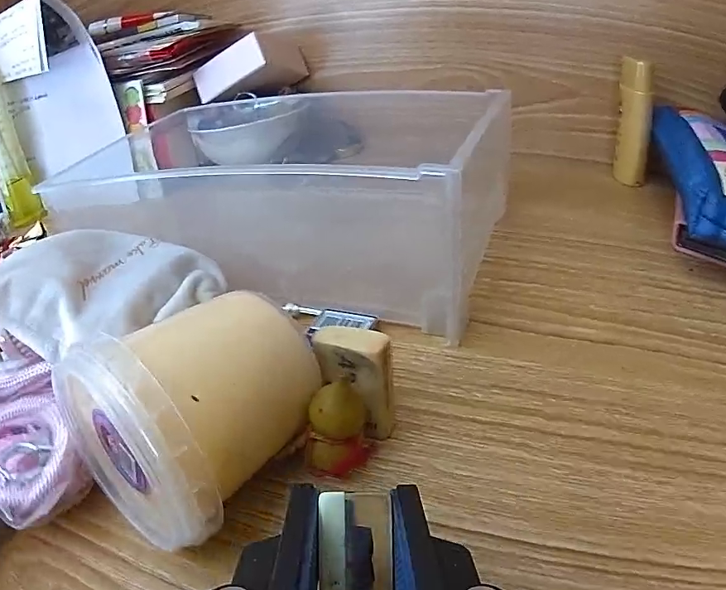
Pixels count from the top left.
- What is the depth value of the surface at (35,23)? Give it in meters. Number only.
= 0.298
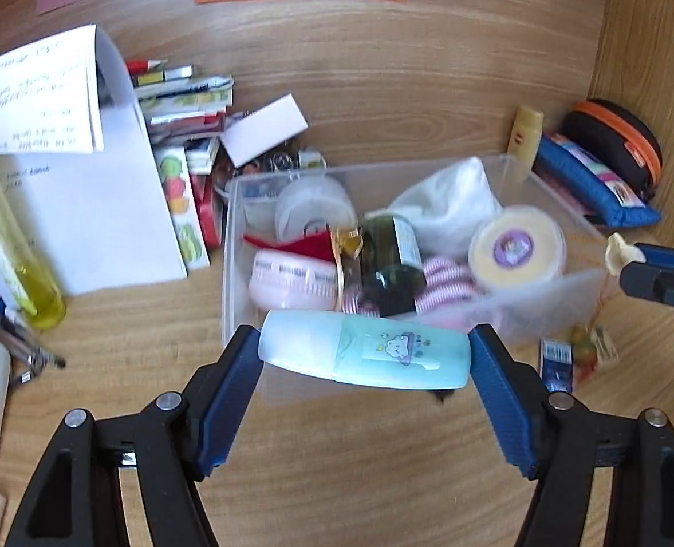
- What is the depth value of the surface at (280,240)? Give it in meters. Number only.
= 0.269
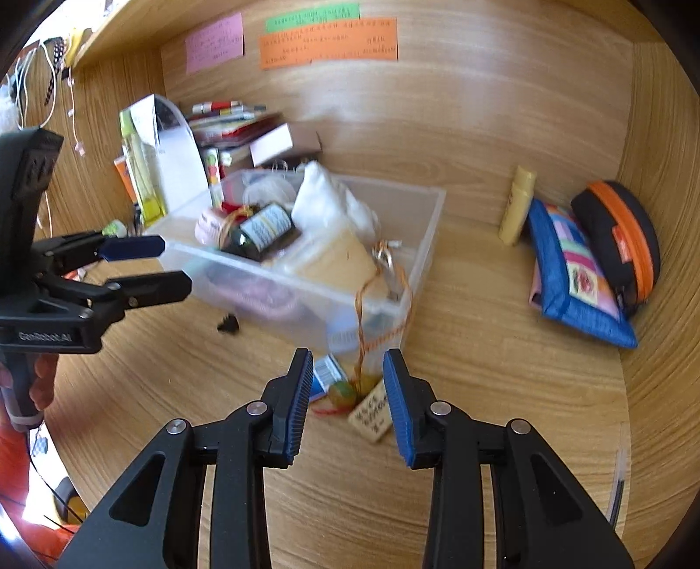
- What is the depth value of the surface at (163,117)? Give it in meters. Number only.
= 0.255
